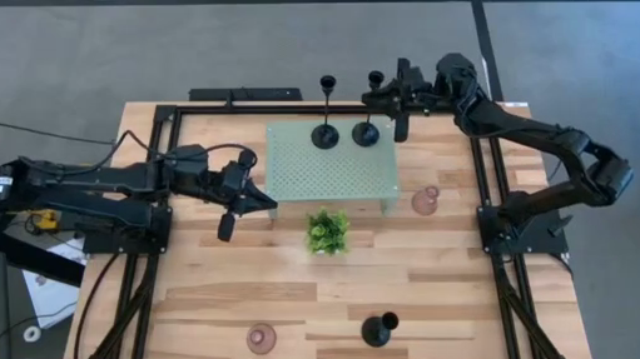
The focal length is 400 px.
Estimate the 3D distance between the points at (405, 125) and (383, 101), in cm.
8.3
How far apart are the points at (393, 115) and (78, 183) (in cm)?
63.6
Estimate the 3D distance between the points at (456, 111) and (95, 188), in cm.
71.3
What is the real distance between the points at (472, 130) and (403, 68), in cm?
20.1
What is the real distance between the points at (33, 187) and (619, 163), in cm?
102.7
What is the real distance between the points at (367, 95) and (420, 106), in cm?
11.7
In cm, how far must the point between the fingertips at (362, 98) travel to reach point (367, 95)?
1.2
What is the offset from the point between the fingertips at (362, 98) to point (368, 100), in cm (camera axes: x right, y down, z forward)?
1.2, 0.8, -1.4
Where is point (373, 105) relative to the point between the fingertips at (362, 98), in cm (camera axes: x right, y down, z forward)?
2.4, 1.8, -0.7
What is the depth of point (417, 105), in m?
0.843
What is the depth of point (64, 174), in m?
0.738
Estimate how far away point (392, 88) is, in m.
0.859
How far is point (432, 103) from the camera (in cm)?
83.5
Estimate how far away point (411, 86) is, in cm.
78.6
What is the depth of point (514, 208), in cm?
89.0
